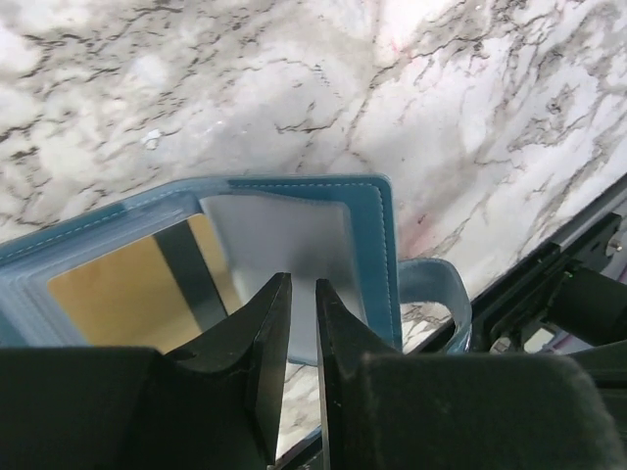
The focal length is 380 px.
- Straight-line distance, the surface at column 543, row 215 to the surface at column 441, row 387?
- 333 millimetres
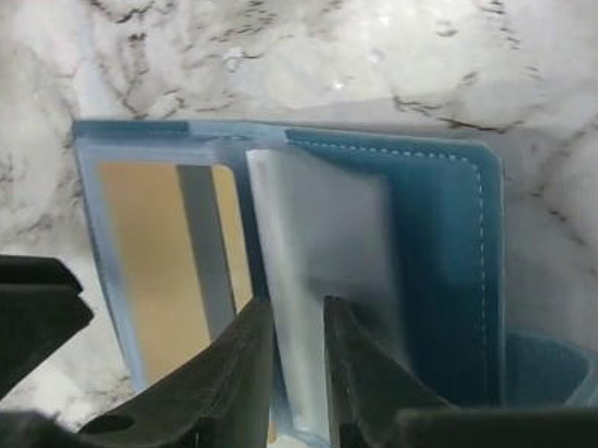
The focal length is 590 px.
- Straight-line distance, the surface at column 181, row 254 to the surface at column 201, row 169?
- 32 millimetres
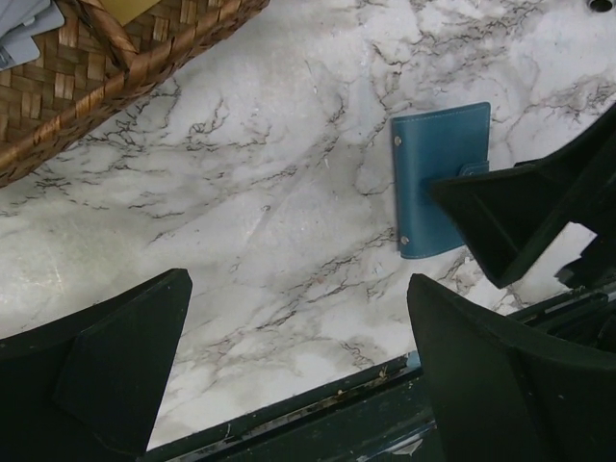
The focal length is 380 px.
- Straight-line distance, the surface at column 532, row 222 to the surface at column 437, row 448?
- 284 millimetres
